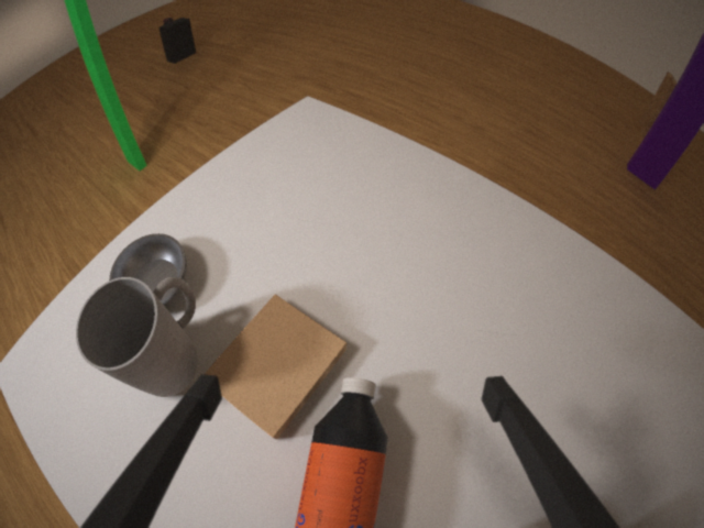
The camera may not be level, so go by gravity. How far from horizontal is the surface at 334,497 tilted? 9°
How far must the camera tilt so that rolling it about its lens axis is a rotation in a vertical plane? 57°
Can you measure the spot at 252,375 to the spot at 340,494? 14.1 cm
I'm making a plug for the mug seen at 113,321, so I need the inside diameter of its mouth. 8.1 cm
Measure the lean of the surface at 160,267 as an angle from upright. 90°
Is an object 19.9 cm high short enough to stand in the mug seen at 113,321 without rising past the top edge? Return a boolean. false
